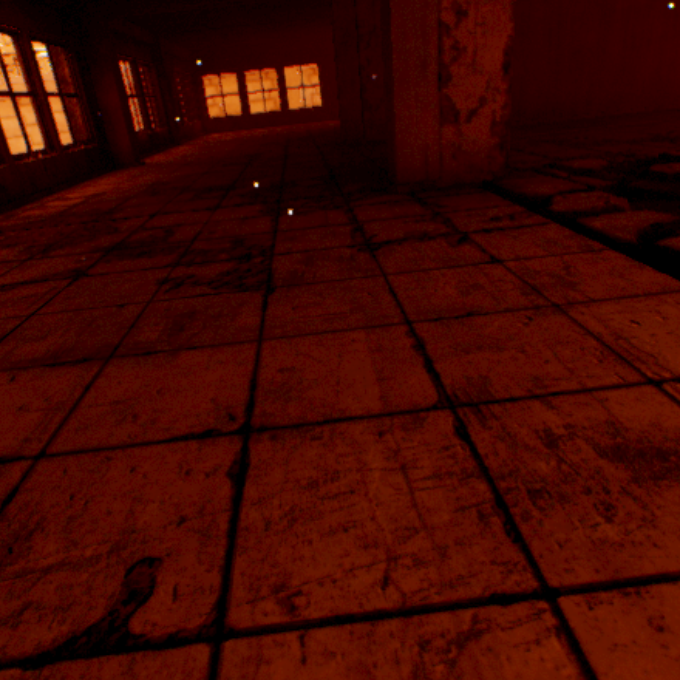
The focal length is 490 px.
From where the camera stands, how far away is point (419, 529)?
1.01 meters

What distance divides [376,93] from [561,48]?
325 cm

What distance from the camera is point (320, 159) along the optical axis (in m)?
6.92

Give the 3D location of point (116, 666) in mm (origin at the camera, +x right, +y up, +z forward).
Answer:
(-359, -521, 819)

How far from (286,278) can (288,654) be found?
182 cm

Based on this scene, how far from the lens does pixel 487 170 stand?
4.16 metres

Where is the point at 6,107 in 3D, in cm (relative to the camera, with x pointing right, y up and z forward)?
(-2362, 1656, 3357)

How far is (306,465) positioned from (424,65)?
3.61m

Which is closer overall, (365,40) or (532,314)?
(532,314)

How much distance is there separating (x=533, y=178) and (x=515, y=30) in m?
5.68

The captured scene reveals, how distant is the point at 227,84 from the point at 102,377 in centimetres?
3803

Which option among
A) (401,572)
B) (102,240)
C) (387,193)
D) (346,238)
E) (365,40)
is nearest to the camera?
(401,572)

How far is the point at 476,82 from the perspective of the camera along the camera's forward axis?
384 centimetres

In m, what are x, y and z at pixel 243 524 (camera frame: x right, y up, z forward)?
(-0.20, -0.38, 1.06)

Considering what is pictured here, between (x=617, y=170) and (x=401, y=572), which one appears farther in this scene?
(x=617, y=170)

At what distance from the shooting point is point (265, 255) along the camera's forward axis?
2832 mm

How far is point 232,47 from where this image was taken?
15.7 metres

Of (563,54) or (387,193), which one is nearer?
(387,193)

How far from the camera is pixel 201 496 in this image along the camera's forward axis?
3.75 feet

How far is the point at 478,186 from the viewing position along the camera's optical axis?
4.21 meters

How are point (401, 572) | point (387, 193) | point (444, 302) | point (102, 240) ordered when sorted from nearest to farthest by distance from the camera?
point (401, 572)
point (444, 302)
point (102, 240)
point (387, 193)

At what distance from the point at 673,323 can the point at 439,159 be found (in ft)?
9.30

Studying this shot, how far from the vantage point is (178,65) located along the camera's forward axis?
14.4 metres
